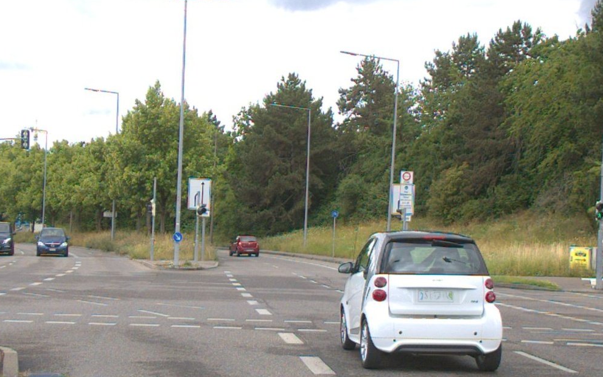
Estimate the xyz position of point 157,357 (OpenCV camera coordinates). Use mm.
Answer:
(-1738, 1938, 11677)

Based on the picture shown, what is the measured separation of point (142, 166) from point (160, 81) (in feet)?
20.5

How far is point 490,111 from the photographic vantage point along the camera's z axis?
7210 centimetres

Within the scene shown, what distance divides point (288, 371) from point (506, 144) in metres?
61.5

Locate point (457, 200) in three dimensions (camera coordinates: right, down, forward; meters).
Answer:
(11.27, 0.85, 72.46)

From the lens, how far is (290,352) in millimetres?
12771

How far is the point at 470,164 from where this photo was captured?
74237 millimetres

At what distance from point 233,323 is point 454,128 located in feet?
193

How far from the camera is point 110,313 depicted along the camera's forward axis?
1827 cm

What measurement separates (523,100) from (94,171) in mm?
33569

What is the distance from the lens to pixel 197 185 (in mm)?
53161

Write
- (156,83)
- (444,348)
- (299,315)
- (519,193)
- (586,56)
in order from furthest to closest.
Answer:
1. (519,193)
2. (156,83)
3. (586,56)
4. (299,315)
5. (444,348)

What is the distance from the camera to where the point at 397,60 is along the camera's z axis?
187 feet

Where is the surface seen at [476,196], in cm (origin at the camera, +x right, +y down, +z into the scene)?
(1276, 62, 7318)

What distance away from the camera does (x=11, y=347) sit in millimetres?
12100

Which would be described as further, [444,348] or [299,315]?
[299,315]

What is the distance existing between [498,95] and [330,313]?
53693 mm

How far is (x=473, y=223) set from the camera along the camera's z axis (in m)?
67.3

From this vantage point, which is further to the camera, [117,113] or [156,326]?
[117,113]

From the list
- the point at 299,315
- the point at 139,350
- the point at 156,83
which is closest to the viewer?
the point at 139,350

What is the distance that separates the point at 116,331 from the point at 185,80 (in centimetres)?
2904

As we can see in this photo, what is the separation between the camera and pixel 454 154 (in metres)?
73.9

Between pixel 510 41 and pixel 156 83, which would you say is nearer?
pixel 156 83
